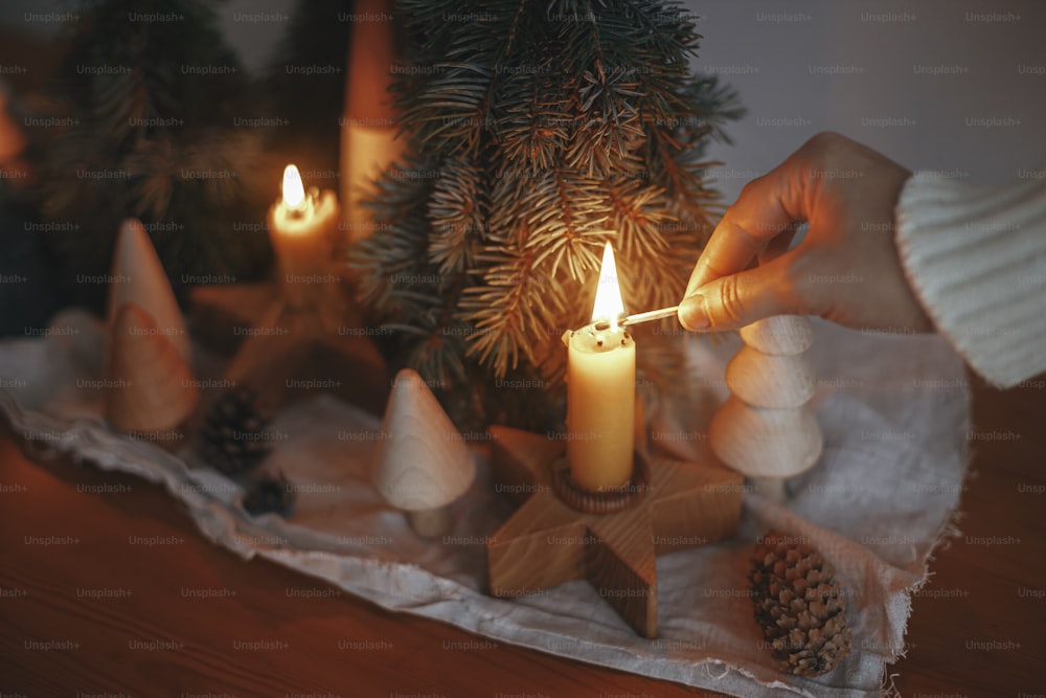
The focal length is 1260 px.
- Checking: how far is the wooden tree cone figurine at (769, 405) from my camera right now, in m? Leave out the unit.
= 0.558
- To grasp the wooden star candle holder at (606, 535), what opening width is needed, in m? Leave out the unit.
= 0.101
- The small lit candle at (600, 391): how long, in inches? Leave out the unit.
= 4.1
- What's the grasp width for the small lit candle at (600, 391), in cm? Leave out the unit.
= 2.8
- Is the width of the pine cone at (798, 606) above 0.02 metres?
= yes
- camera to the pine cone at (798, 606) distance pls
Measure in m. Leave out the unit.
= 0.502
